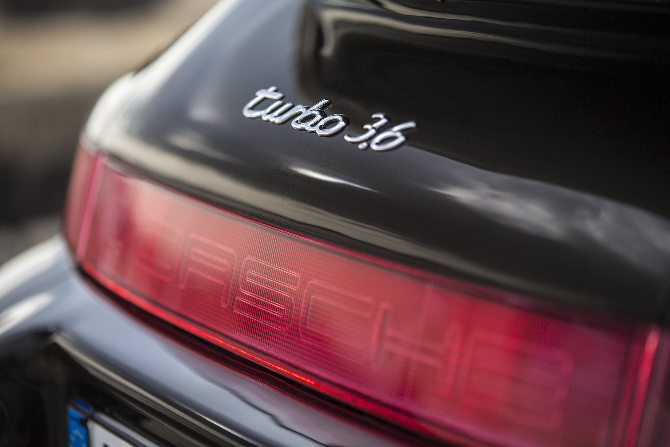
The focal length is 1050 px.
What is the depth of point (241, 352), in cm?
115.9
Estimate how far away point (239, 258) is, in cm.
114.9
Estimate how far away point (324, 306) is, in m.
1.091
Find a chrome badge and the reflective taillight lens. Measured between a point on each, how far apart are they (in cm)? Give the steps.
Chrome badge: pixel (326, 121), depth ≈ 112.4 cm
Reflective taillight lens: pixel (363, 319), depth ≈ 106.5 cm
Offset across the image ≈ 21.0 cm
Depth offset = 112.4 - 106.5 = 5.9 cm
Distance = sqrt(offset across the image^2 + depth offset^2) = sqrt(21.0^2 + 5.9^2) = 21.8 cm
